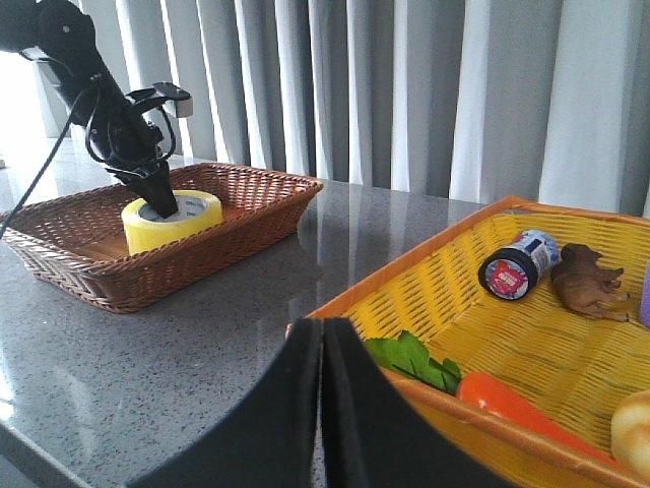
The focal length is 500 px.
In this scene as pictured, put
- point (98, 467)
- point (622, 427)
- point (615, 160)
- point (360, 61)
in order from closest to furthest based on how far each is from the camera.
point (622, 427) < point (98, 467) < point (615, 160) < point (360, 61)

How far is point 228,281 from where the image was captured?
21.82 inches

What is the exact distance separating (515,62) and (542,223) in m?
0.291

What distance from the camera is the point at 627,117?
2.131 ft

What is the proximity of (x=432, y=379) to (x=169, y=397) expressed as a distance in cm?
20.0

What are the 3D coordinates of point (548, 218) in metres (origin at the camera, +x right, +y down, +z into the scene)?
(0.254, -0.016, 0.562)

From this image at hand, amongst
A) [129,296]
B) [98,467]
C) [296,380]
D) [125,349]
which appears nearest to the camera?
[296,380]

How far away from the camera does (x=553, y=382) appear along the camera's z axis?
1.227 ft

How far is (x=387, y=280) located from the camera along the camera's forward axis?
389mm

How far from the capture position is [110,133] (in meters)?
0.514

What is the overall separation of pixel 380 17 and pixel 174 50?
49.7cm

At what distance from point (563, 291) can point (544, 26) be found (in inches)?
16.21

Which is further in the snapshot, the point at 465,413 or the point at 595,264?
the point at 595,264

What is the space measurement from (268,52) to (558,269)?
0.724 metres

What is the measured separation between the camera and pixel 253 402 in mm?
77

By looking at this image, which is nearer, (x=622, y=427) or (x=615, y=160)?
(x=622, y=427)

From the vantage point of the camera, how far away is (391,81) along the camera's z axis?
851 millimetres

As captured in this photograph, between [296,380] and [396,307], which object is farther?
[396,307]

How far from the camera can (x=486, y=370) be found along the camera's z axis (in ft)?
1.270

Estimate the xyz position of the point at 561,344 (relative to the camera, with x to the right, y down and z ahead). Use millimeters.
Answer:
(200, 93, 421)

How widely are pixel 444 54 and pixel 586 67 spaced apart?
21.2 cm

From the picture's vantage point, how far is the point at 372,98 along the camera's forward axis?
0.884 m

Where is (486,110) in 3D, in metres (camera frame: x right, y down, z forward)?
(0.245, -0.180, 0.744)
